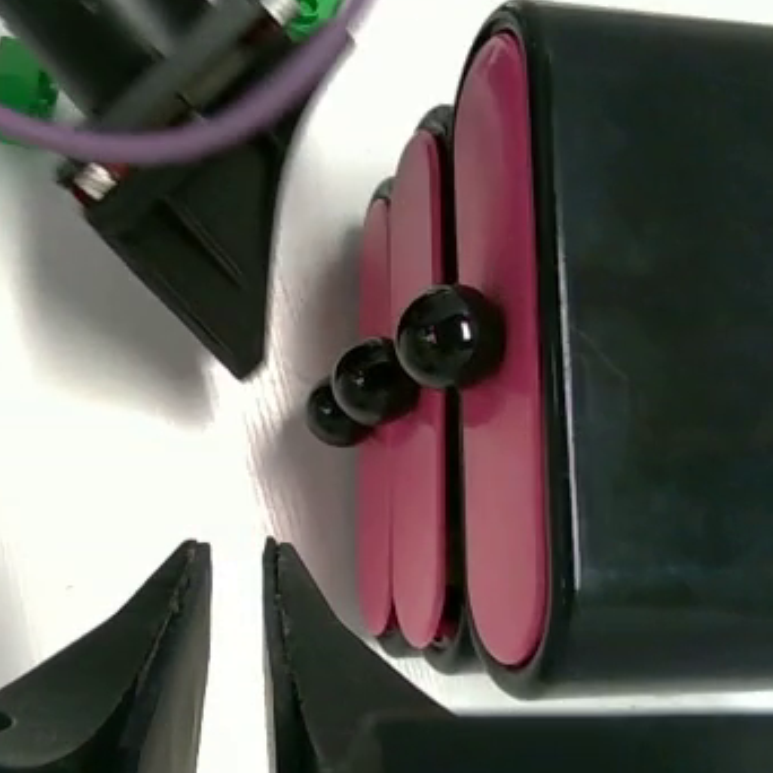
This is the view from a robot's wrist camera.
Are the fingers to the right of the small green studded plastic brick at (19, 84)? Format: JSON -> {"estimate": true}
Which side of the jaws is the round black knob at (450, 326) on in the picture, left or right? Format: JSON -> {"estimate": "right"}
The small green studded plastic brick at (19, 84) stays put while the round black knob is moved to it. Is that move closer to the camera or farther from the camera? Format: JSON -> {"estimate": "farther"}
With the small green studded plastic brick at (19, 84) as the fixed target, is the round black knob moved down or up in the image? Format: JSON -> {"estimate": "up"}
